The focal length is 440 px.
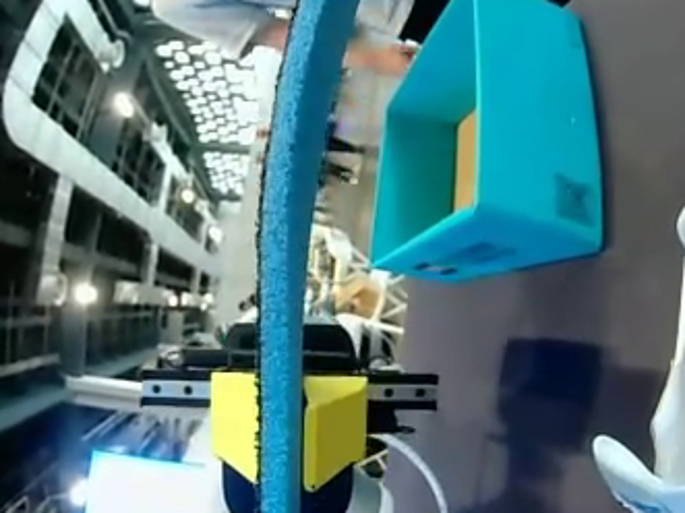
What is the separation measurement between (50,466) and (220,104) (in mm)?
6914

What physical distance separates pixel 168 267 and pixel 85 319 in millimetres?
1866

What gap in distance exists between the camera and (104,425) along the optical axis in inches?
247.05

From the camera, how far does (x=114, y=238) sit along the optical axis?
7.028 m

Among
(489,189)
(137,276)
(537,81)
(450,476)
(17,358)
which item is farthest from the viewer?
(137,276)

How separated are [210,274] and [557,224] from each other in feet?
25.489

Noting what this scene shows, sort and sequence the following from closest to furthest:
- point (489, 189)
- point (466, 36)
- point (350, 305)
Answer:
1. point (489, 189)
2. point (466, 36)
3. point (350, 305)

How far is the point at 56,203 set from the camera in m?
5.283

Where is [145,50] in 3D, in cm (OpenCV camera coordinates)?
(-343.7, -396.2, 677.0)

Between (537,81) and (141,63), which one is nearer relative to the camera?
(537,81)

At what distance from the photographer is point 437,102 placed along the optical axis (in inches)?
27.05

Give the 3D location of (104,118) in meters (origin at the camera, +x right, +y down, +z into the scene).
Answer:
(-3.774, -2.465, 6.152)

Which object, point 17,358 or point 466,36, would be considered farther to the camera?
point 17,358

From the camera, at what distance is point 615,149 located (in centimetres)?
35.4

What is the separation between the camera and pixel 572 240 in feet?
1.188

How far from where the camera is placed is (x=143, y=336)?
23.570ft

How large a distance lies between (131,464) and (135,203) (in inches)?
249.34

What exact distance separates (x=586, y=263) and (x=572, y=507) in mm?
234

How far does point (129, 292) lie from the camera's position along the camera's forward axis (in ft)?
23.526

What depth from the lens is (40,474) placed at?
4.849 m

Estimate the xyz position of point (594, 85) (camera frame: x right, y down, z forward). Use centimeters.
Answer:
(26.4, -20.1, 38.9)

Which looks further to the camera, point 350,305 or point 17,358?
point 17,358

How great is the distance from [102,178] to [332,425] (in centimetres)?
725.8
